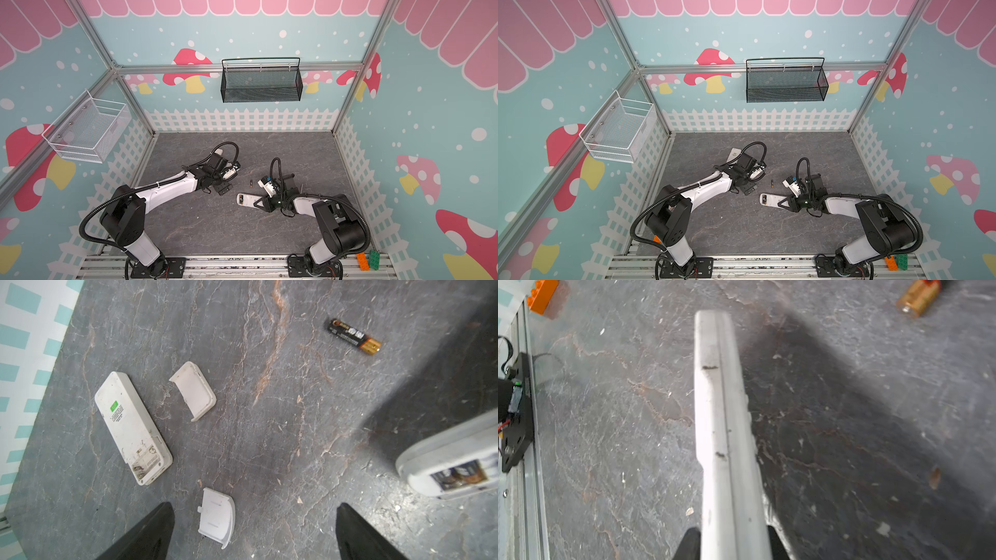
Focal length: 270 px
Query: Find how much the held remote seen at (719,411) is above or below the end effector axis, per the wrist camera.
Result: Target offset 1.5 inches up.
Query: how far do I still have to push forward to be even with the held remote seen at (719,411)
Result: 0.9 inches.
